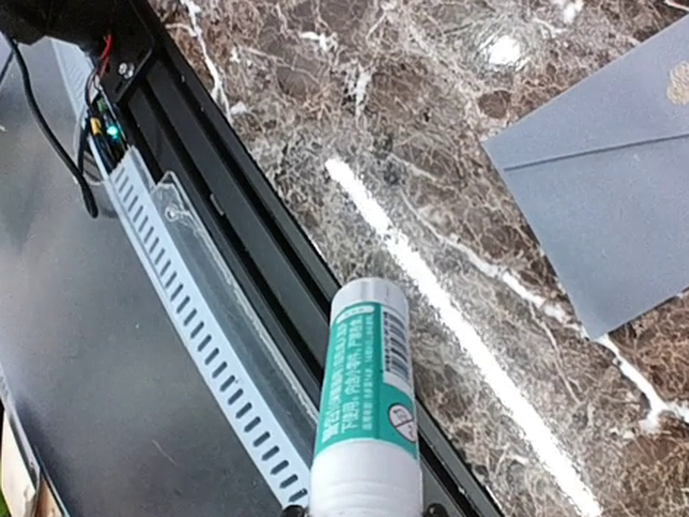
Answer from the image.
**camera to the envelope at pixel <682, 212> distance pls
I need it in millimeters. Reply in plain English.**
By my estimate, the envelope at pixel <682, 212> is 189 mm from the camera.

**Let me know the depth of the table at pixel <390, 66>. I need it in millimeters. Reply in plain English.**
The distance from the camera to the table at pixel <390, 66> comes out to 265 mm.

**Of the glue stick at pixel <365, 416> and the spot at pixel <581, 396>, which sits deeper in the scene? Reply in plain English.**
Between the glue stick at pixel <365, 416> and the spot at pixel <581, 396>, the one lying at greater depth is the spot at pixel <581, 396>.

